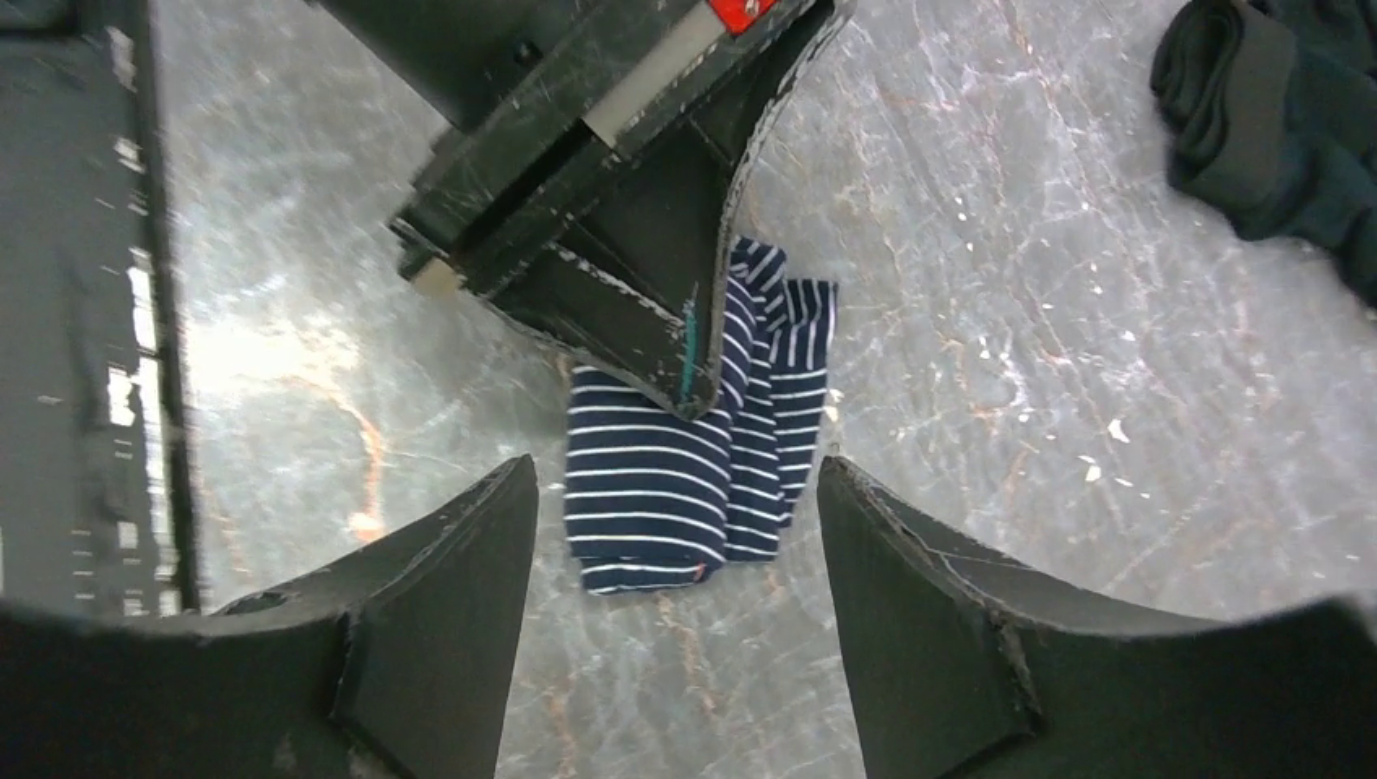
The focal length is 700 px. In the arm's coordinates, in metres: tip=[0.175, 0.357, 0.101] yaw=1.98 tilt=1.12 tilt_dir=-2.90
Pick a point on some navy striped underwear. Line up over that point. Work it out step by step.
Navy striped underwear: at (681, 487)
Spot straight below the gripper: (613, 487)
Offset right in the picture ≈ 0.020 m
Offset up in the picture ≈ 0.001 m
Picture right, in the arm's axes = (cos(yaw), sin(yaw)) = (cos(1.98), sin(1.98)) = (-0.398, 0.917)
Picture up, in the arm's axes = (-sin(yaw), cos(yaw)) = (-0.917, -0.398)
Move = offset right × picture right + offset up × picture up = 0.020 × (-0.398, 0.917) + 0.001 × (-0.917, -0.398) = (-0.009, 0.018) m
Goal = tip + move = (0.175, 0.357) + (-0.009, 0.018) = (0.166, 0.375) m
Distance to move = √((-0.009)² + 0.018²) = 0.02012 m
Lined up to begin with (within 0.02 m)? 0.02012 ≥ 0.02, so no
